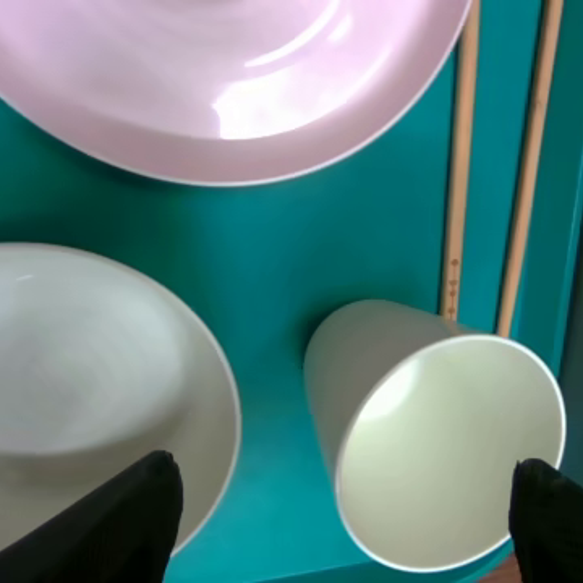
Figure out if the end effector must move up or down in its own image frame to point at the pale pink round bowl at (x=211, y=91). Direction: up.
From where this photo was taken, how far away is the small white cup? 8.6 in.
How much further along its pointing direction must the tool tip go to reach the level of the pale pink round bowl? Close to 5.2 in.
I need to center on the pale pink round bowl. Shift left or right? Going by the photo, left.
how far left-right is the small white cup relative to the hand 1.4 in right to line up with the small white cup.
